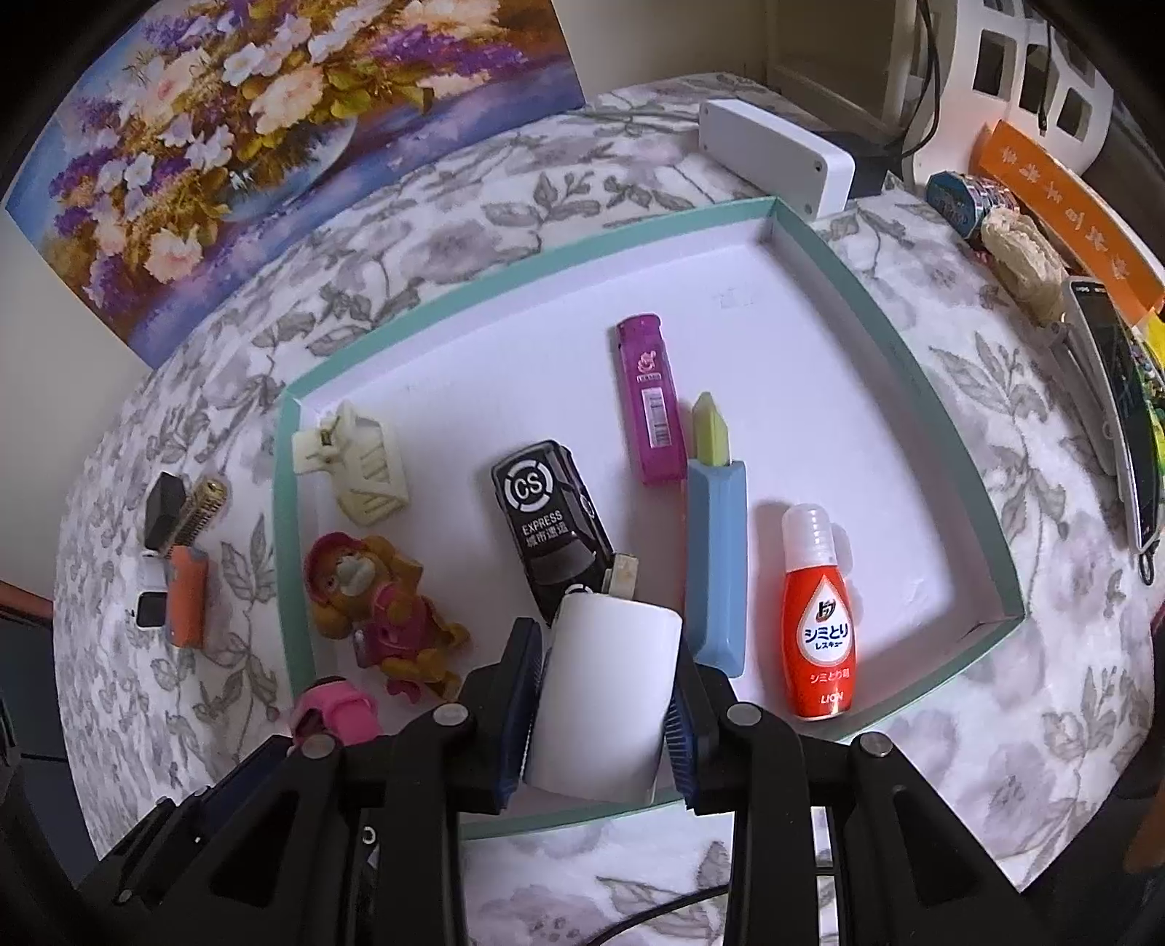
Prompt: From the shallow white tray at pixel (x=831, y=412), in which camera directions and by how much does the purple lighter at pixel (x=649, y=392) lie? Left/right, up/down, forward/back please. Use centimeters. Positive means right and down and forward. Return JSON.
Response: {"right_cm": -7.8, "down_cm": -0.5, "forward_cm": 0.5}

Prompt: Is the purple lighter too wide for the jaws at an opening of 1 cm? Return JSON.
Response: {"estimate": true}

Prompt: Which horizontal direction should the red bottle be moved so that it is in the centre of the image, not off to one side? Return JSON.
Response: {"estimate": "left"}

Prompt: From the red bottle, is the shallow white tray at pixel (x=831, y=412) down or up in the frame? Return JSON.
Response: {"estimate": "up"}

